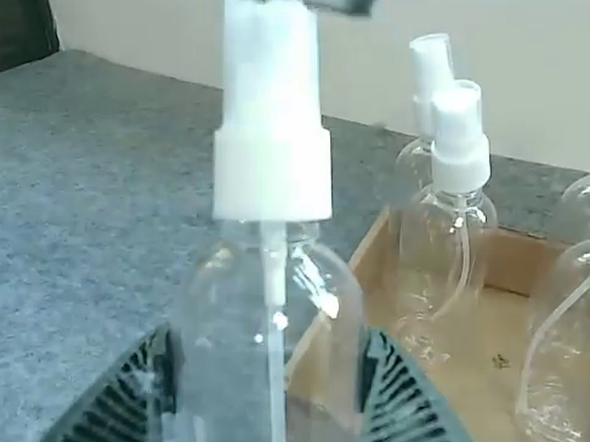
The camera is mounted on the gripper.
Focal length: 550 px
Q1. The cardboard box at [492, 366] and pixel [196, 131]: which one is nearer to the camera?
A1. The cardboard box at [492, 366].

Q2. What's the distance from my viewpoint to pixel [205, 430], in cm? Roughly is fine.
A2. ~11 centimeters.

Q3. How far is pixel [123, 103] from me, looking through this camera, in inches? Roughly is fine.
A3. ~22 inches.

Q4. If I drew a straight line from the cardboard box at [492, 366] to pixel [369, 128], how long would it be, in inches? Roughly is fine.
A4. ~11 inches.

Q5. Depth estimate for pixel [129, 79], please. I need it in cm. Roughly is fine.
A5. ~63 centimeters.

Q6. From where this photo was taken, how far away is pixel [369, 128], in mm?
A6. ~508 millimeters.

